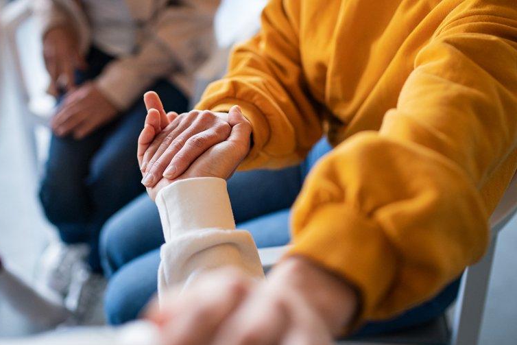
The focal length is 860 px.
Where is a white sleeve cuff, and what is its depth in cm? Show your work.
Pixel: (201, 234)
Endpoints: (186, 179), (210, 269)
Size in pixels = √((210 - 186)² + (269 - 179)²) = 93 px
Physical size ≈ 8.9 cm
Depth = focal length · physical size / size in pixels = 860 · 8.9 / 93 = 82.3 cm
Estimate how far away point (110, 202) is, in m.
1.566
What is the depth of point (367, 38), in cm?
98.8
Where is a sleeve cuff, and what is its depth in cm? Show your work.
Pixel: (349, 253)
Endpoints: (315, 212), (385, 294)
Size in pixels = √((385 - 315)² + (294 - 212)²) = 108 px
Physical size ≈ 8.4 cm
Depth = focal length · physical size / size in pixels = 860 · 8.4 / 108 = 66.9 cm
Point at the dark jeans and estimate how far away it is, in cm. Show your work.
Pixel: (251, 217)
Endpoints: (100, 244), (457, 282)
Size in pixels = √((457 - 100)² + (282 - 244)²) = 359 px
Physical size ≈ 50.0 cm
Depth = focal length · physical size / size in pixels = 860 · 50.0 / 359 = 119.8 cm
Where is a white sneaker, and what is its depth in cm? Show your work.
Pixel: (64, 270)
Endpoints: (60, 242), (71, 310)
Size in pixels = √((71 - 60)² + (310 - 242)²) = 69 px
Physical size ≈ 14.1 cm
Depth = focal length · physical size / size in pixels = 860 · 14.1 / 69 = 175.7 cm
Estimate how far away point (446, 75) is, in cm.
80.3
